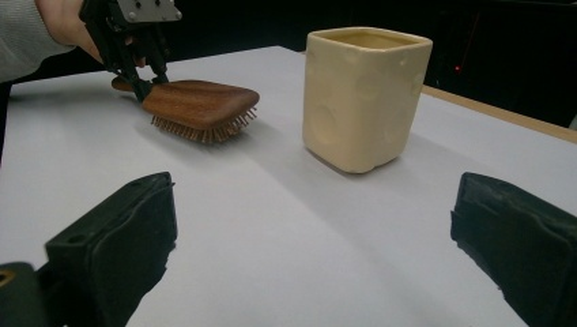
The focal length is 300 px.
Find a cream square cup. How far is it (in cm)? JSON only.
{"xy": [368, 61], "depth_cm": 20.5}
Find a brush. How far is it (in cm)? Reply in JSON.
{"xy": [203, 111], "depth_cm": 28.8}
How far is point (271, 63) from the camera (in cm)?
57.3
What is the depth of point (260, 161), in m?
0.285
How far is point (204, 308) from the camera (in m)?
0.162
